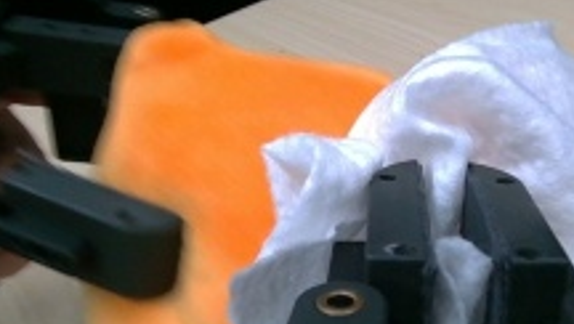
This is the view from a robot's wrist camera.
greater camera distance (the crumpled white wipe at (538, 115), the toy at (205, 155)) = The toy.
spatial distance the toy at (205, 155) to the crumpled white wipe at (538, 115) = 85 mm.
the spot at pixel (535, 144)-to-spot at pixel (187, 54) depth gap = 79 mm.
the spot at pixel (365, 17) vs the spot at pixel (458, 261) closest = The spot at pixel (458, 261).
deeper object, the spot at pixel (155, 309) vs the spot at pixel (293, 35) = The spot at pixel (293, 35).
estimated depth of the spot at pixel (248, 38) = 507 mm.
